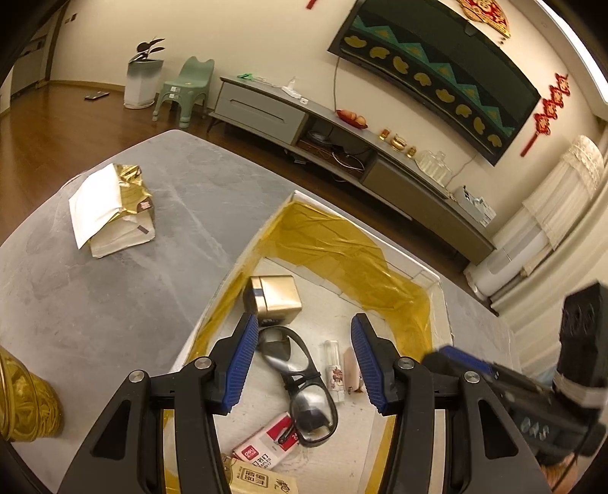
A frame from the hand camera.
Depth estimate for point (x=440, y=354), please. Reply in plain English.
Answer: Somewhere near 0.125 m.
What's the front-to-back distance from point (x=362, y=408) to point (x=442, y=165), relative to the camera? Reply in plain English.
Answer: 1.065 m.
I want to know how far point (x=440, y=354) is from point (x=187, y=295). Reply in plain English.
Answer: I'd say 0.259 m.
Point (x=272, y=177) is how far from the camera? Reply in plain English.
Answer: Somewhere near 0.484 m.
Judging from the image, how far is point (x=442, y=165) from point (x=416, y=356)? Reply in plain English.
Answer: About 1.535 m, straight-line.
Okay, point (x=317, y=129) versus point (x=416, y=356): which one's closer to the camera? Reply in plain English.
Answer: The nearer one is point (x=416, y=356).
Give an estimate of the distance between point (x=317, y=129) and point (x=362, y=408). Reply in plain English.
Answer: Approximately 1.699 m.
